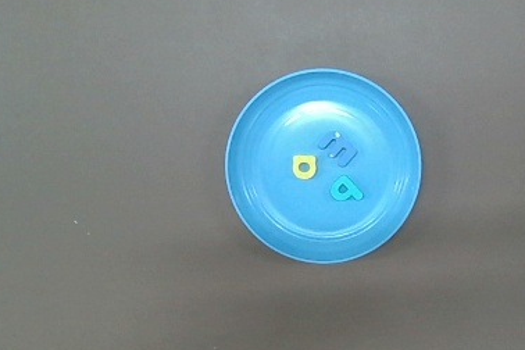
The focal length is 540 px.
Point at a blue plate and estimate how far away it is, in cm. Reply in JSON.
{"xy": [322, 157], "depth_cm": 55.5}
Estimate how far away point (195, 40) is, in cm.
54.8
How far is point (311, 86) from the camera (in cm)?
53.9
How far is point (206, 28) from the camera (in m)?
0.55
